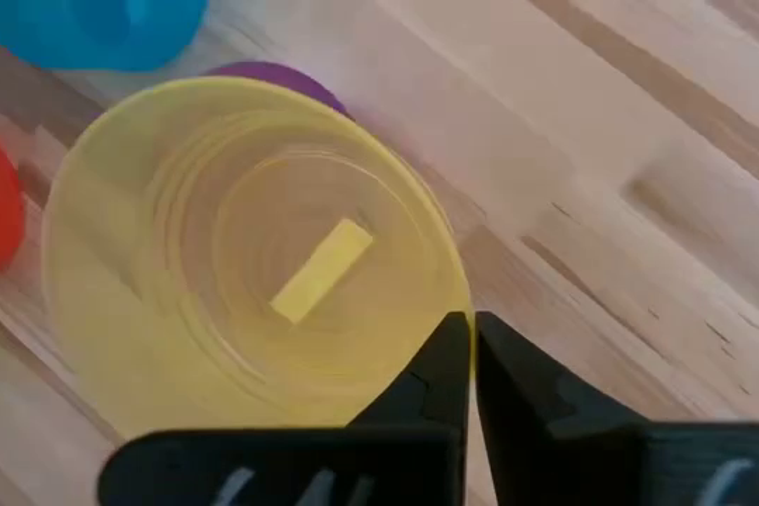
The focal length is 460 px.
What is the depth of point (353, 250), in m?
0.145
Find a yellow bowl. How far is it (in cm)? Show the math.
Position in the image: (256, 281)
Endpoints: (43, 262), (452, 242)
Span in the image = √((452 − 43)² + (262 − 242)²) = 409 px
Actual span ≈ 13.2 cm
Depth = focal length × actual span / span in the image = 460 × 13.2 / 409 = 14.8 cm
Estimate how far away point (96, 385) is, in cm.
15.5
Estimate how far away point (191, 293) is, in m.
0.153
